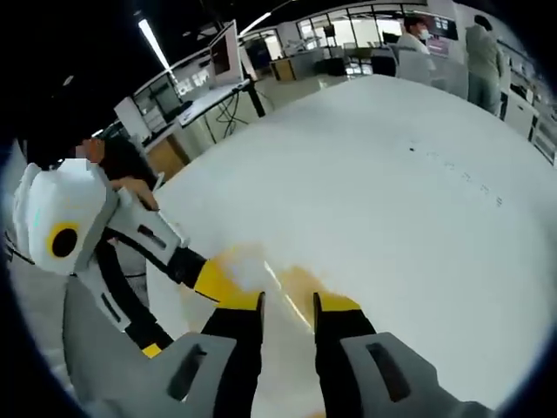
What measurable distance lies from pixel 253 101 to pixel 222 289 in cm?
83.8

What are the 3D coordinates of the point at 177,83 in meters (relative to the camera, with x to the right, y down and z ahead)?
(-2.917, -3.494, 3.438)

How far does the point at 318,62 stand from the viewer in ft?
11.883

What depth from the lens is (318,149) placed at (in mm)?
373

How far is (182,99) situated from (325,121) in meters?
5.313

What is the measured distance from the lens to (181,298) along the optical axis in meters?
0.243

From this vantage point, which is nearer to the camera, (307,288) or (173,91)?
(307,288)

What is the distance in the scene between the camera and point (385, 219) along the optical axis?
22.8cm

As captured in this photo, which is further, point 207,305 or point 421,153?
point 421,153

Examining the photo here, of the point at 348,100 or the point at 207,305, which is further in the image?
the point at 348,100

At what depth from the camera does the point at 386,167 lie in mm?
283

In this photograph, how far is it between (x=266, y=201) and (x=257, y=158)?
0.153 meters

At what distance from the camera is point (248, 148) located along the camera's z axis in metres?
0.473

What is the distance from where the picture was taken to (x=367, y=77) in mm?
699

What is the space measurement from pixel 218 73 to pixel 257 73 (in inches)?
193.13

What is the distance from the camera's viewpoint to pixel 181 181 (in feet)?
1.632

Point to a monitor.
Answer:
(222, 52)

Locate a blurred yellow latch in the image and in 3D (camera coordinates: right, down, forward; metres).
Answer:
[300, 280], at (0.018, 0.084, 0.214)

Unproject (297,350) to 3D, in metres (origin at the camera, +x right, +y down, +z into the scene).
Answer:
(0.013, 0.152, 0.161)
